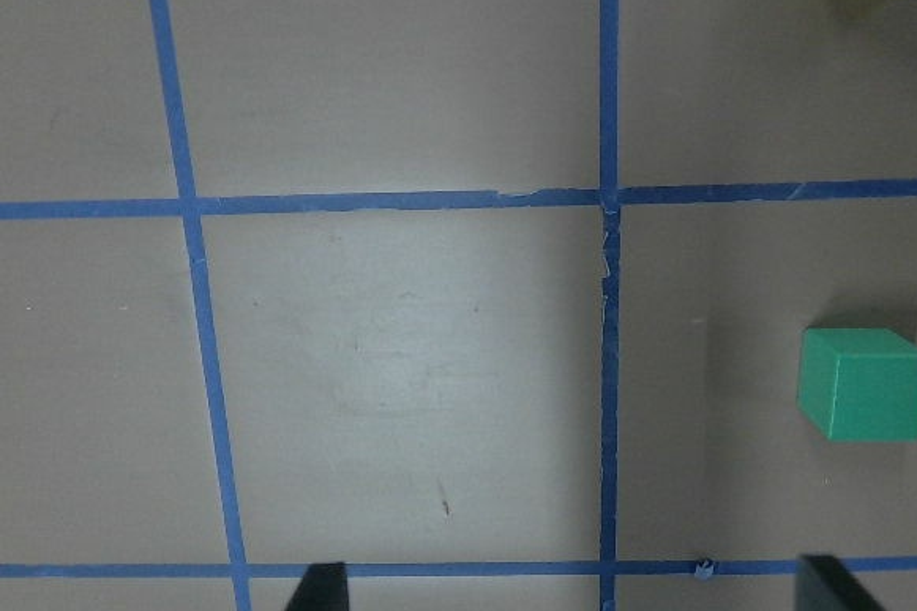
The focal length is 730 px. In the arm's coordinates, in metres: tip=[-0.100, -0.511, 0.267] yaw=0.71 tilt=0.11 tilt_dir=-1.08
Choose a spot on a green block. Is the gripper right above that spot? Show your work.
Green block: pixel (862, 382)
Going straight down, the gripper lands at: (544, 308)
Offset right in the image ≈ 0.165 m
Offset up in the image ≈ -0.032 m
Image right, in the arm's axes = (cos(yaw), sin(yaw)) = (cos(0.71), sin(0.71)) = (0.758, 0.652)
Image up, in the arm's axes = (-sin(yaw), cos(yaw)) = (-0.652, 0.758)
Move = offset right · image right + offset up · image up = 0.165 · (0.758, 0.652) + (-0.032) · (-0.652, 0.758) = (0.146, 0.083) m
New position = tip + move = (-0.100, -0.511) + (0.146, 0.083) = (0.046, -0.428) m
Distance to move = √(0.146² + 0.083²) = 0.168 m
Lined up (within 0.02 m)? 0.168 ≥ 0.02, so no
